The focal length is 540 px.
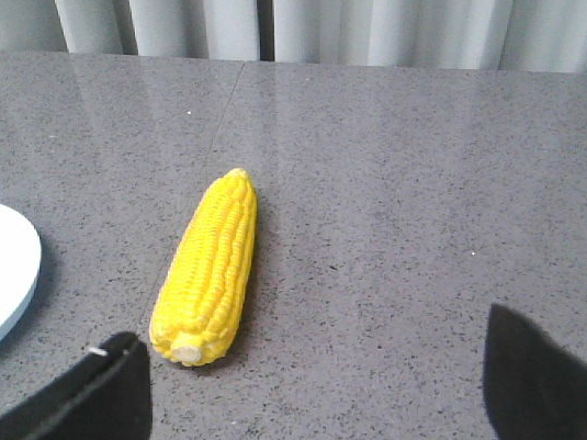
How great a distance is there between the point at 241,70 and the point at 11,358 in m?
0.425

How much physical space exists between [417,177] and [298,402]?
9.73 inches

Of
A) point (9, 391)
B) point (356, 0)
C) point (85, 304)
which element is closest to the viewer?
point (9, 391)

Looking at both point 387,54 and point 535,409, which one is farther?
point 387,54

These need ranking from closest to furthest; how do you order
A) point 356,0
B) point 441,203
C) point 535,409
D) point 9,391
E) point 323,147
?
point 535,409 → point 9,391 → point 441,203 → point 323,147 → point 356,0

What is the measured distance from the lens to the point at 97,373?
94 mm

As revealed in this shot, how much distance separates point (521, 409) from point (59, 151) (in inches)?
19.54

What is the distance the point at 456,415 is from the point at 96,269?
259mm

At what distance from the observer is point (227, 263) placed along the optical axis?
0.335m

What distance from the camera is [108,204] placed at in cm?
45.0

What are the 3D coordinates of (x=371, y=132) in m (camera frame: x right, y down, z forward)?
(0.078, -0.088, 0.541)

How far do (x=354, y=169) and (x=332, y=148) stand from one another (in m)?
0.041

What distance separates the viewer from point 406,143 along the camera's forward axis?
1.720 ft

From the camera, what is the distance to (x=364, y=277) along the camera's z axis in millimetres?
383

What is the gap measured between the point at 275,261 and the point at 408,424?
0.491 feet

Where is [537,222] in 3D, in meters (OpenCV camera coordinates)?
(0.195, 0.002, 0.429)

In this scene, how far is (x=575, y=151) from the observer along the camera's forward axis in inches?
20.04

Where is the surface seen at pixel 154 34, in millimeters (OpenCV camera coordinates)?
(-170, -226, 669)

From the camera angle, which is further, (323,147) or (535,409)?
(323,147)

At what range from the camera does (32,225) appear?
1.408 feet

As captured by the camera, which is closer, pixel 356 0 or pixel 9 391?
pixel 9 391

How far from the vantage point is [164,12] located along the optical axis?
25.75 inches

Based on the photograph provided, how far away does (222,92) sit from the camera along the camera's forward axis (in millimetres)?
607
